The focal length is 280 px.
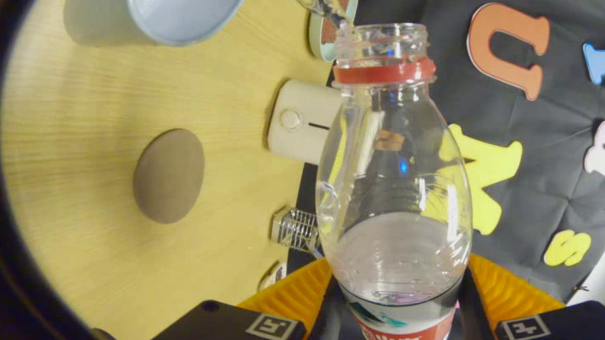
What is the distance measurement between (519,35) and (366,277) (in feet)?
3.157

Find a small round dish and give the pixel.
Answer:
(334, 21)

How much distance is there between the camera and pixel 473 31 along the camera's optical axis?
613mm

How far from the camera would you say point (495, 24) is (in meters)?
0.586

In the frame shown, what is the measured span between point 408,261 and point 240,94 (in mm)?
364

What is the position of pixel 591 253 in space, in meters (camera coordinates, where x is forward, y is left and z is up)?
(0.672, -1.216, -0.509)

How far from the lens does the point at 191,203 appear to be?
1.166 ft

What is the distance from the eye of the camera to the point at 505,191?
0.706m

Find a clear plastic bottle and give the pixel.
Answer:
(393, 186)

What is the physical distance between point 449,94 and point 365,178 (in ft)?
2.443

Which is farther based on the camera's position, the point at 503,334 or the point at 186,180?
the point at 186,180

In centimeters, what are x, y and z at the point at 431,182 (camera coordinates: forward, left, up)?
(8.2, -4.1, -0.5)

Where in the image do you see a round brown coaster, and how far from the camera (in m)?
(168,175), 0.300 m

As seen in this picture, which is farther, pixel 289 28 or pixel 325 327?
pixel 289 28

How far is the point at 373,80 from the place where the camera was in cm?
8.0

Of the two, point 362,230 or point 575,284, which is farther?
point 575,284

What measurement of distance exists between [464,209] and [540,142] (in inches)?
35.41

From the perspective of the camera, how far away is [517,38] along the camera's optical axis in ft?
1.910

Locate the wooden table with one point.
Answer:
(81, 110)

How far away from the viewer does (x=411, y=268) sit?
0.090 m

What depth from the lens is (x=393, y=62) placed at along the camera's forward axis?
0.249 ft
